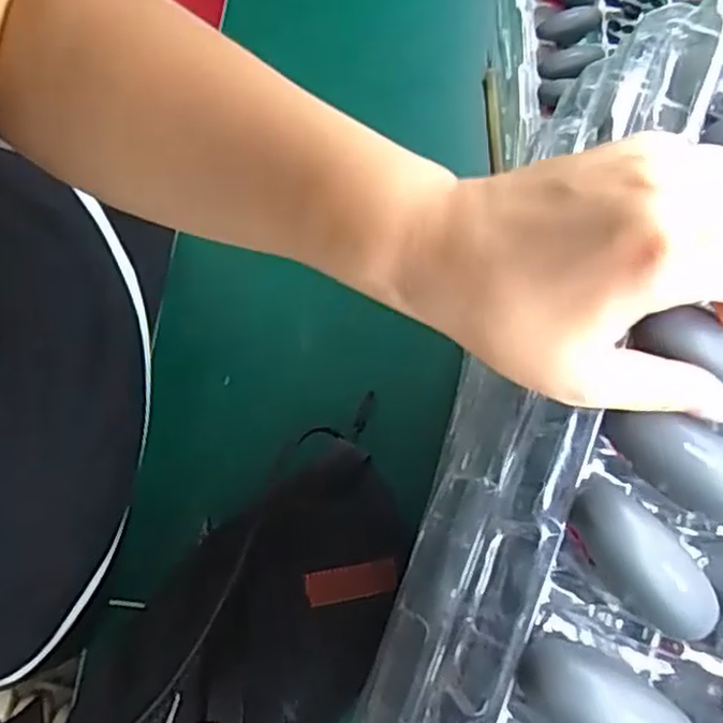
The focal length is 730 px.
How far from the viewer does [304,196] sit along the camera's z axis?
250mm

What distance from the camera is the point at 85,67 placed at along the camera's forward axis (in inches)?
10.59

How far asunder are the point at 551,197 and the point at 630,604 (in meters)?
0.14

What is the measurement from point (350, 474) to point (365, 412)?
101 mm

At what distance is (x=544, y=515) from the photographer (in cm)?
25.5

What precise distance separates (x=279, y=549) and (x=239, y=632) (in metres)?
0.06

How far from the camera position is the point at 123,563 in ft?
1.97

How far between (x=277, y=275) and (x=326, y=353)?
0.08 meters

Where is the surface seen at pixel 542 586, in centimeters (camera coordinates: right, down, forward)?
(6.2, 7.6, 25.3)

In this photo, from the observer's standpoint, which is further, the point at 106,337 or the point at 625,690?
the point at 106,337

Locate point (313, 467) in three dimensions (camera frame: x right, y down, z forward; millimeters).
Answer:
(-34, 74, 527)

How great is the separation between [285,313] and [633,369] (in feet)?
1.35

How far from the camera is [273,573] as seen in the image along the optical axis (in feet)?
1.82

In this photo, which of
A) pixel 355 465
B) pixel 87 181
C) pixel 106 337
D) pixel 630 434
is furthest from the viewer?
pixel 355 465

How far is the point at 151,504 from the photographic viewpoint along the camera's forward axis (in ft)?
2.01

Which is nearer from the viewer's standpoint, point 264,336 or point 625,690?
point 625,690

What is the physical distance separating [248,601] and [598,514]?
1.197ft

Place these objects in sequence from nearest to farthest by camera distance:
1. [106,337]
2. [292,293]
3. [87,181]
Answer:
1. [87,181]
2. [106,337]
3. [292,293]

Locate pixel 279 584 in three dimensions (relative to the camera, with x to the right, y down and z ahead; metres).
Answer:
(-0.060, 0.163, 0.554)

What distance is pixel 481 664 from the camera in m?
0.28

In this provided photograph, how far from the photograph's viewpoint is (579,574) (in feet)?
0.94

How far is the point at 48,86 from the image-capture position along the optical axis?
27.5 centimetres

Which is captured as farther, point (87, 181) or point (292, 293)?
point (292, 293)
